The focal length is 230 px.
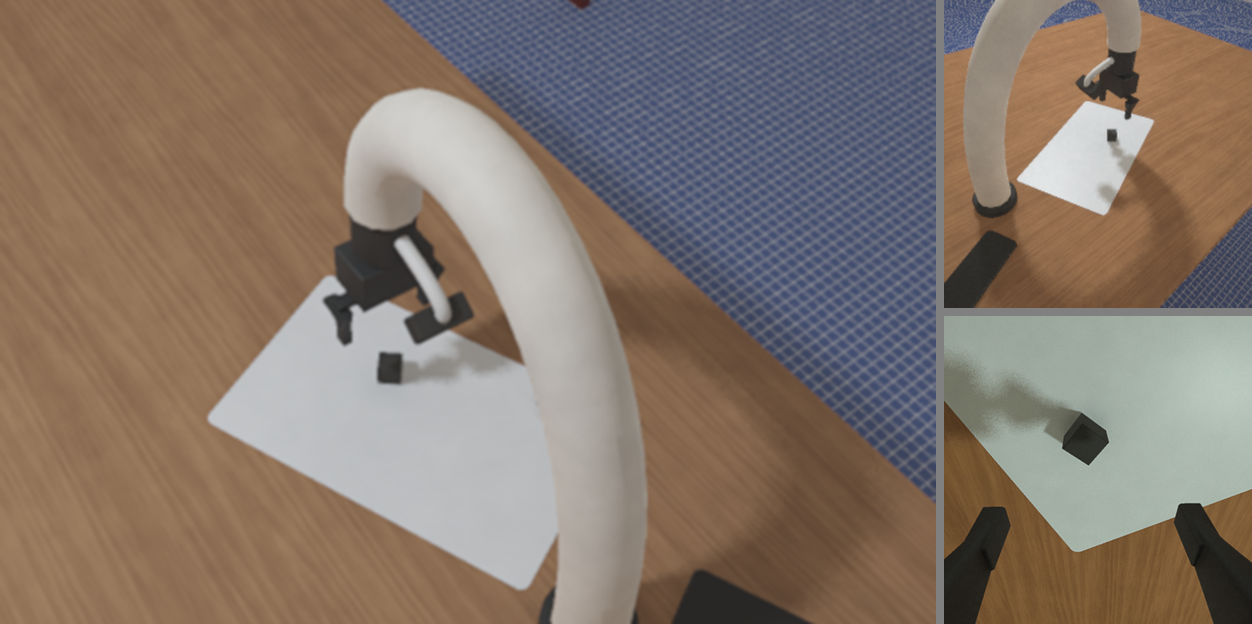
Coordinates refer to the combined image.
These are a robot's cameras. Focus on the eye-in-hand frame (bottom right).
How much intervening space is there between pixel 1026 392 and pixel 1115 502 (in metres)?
0.134

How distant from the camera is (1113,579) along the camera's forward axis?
0.309 meters

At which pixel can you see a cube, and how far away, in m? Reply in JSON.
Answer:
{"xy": [1085, 439], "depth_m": 0.166}

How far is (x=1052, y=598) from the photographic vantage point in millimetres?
325

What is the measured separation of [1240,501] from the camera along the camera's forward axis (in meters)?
0.247

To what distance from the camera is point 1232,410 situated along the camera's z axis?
18.9cm

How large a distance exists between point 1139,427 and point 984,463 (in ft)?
0.459

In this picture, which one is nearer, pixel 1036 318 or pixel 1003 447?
pixel 1036 318

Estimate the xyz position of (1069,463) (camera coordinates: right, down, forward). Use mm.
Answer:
(-26, -6, 206)

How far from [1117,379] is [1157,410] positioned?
0.139 feet

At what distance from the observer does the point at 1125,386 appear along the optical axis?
0.173 metres

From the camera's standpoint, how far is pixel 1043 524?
245mm

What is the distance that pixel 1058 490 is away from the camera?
221 millimetres

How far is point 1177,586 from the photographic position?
0.329 meters

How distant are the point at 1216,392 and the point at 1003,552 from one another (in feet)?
0.892

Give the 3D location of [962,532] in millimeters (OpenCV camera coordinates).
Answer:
(-147, 68, 243)
